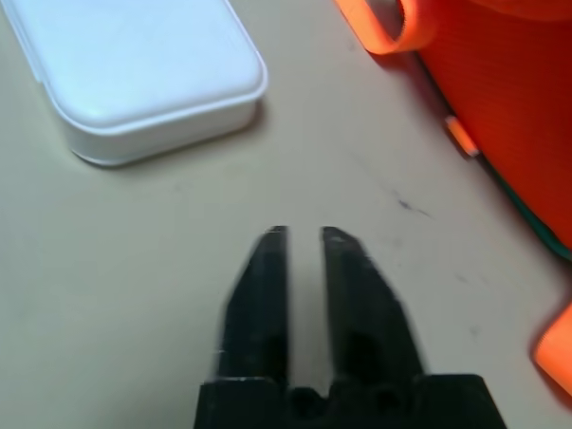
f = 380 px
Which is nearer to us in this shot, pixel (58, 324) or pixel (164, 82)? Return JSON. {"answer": "pixel (58, 324)"}
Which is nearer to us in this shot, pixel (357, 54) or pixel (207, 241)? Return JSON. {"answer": "pixel (207, 241)"}
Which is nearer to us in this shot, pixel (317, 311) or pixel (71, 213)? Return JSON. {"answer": "pixel (71, 213)"}
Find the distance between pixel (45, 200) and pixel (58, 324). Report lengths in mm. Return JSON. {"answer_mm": 45}
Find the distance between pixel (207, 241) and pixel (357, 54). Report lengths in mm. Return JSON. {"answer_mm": 158}
